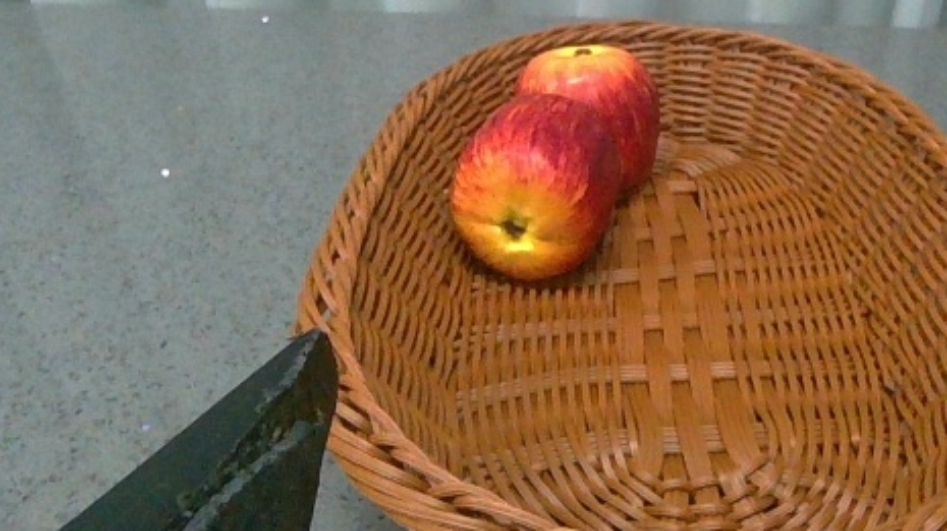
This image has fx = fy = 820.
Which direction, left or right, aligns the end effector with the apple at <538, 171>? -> left
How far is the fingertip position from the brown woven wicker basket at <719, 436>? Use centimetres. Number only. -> 18.7
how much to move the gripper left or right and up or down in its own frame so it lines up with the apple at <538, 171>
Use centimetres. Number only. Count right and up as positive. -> -2.8, -8.4
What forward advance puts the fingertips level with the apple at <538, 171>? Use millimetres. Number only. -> 189
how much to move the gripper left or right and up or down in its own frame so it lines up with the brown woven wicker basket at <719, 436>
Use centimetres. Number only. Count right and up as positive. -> 3.5, -14.4
